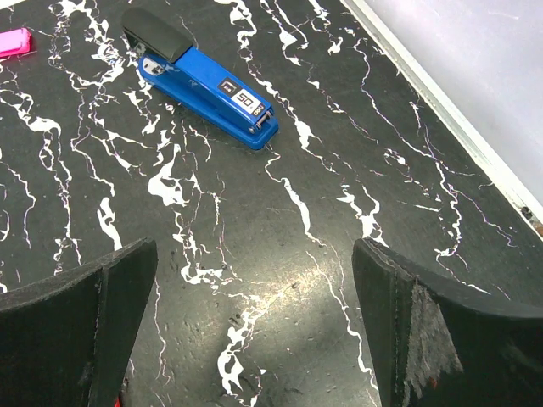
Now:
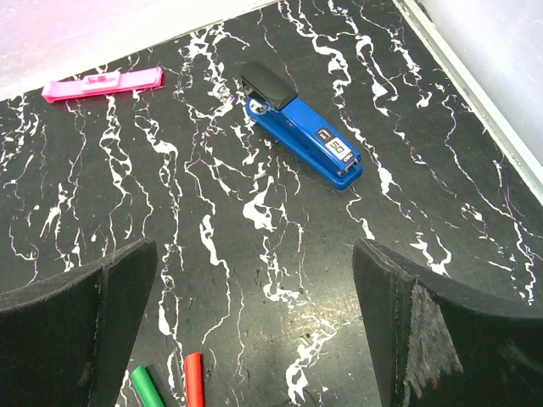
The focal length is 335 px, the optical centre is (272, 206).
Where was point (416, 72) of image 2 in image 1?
[324, 17]
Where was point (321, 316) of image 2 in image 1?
[249, 292]
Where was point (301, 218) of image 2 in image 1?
[216, 186]
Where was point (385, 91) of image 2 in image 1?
[294, 40]
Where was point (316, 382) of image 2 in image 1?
[252, 366]
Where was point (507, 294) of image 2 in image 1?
[437, 235]
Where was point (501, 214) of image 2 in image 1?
[423, 155]
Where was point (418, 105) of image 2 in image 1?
[330, 51]
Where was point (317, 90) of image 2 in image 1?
[220, 43]
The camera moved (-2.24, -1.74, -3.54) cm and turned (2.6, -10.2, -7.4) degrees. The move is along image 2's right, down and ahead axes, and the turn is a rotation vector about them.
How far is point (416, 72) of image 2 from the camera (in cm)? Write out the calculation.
In image 1: (324, 17)
Lens distortion: small
With the camera's turn undone = (324, 17) rotated by (-2.6, 10.2, 7.4) degrees = (409, 40)
Disparity in y = 40 − 72 = -32 px
Pixels from centre = 40 − 206 = -166 px
Depth = (focal length × move down − pixels from centre × move ahead) / disparity = (335 × (-1.74) − (-166) × (-3.54)) / (-32) = (-582.9 − 587.64) / (-32) = -1170.54 / (-32) = 36.6 cm
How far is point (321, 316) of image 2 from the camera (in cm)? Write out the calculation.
In image 1: (249, 292)
Lens distortion: small
With the camera's turn undone = (249, 292) rotated by (-2.6, 10.2, 7.4) degrees = (297, 309)
Disparity in x = 297 − 321 = -24 px
Pixels from centre = 297 − 272 = 25 px
Depth = (focal length × move right − pixels from centre × move ahead) / disparity = (335 × (-2.24) − 25 × (-3.54)) / (-24) = (-750.4 − (-88.5)) / (-24) = -661.9 / (-24) = 27.6 cm
